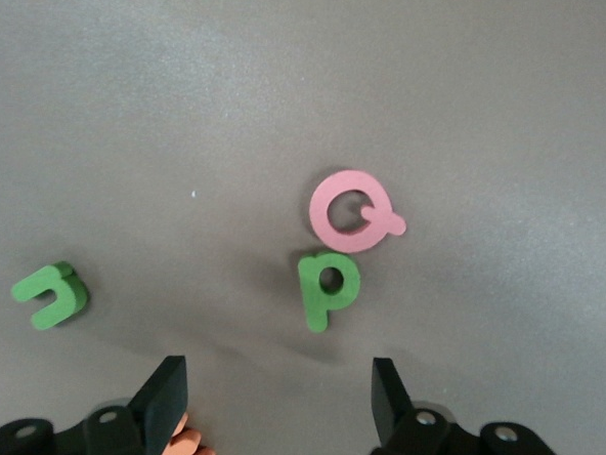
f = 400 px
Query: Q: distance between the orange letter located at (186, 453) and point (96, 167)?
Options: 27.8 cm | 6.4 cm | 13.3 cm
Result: 13.3 cm
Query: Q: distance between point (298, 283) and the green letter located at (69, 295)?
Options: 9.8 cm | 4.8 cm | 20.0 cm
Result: 9.8 cm
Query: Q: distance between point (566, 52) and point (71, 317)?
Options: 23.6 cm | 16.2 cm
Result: 23.6 cm
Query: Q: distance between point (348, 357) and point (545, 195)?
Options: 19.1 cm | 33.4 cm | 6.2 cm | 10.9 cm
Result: 10.9 cm
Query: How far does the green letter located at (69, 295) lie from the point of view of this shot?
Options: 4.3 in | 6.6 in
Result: 6.6 in
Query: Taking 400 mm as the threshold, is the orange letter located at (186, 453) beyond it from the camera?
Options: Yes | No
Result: No
